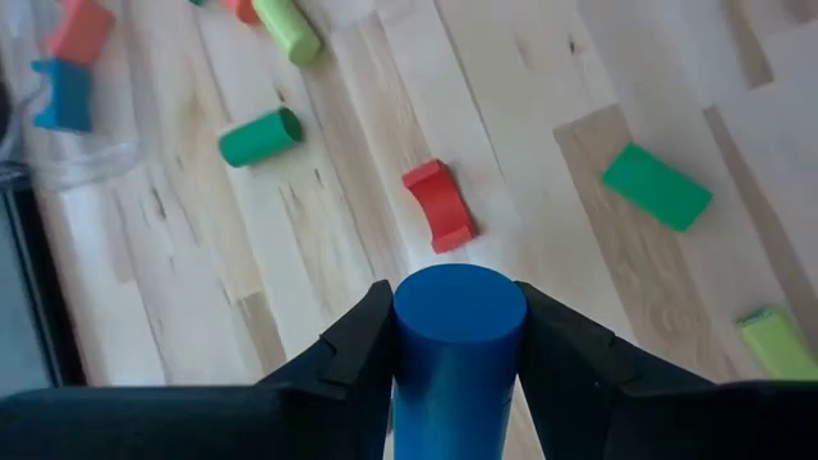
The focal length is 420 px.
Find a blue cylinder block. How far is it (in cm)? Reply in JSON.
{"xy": [456, 318], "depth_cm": 8.8}
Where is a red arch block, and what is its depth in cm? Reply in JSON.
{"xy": [440, 203], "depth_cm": 30.2}
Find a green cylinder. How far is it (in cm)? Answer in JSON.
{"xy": [260, 136], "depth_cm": 32.4}
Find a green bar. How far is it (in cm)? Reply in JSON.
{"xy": [656, 188], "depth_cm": 26.2}
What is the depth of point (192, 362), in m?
0.373
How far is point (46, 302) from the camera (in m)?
0.404
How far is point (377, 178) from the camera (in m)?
0.326
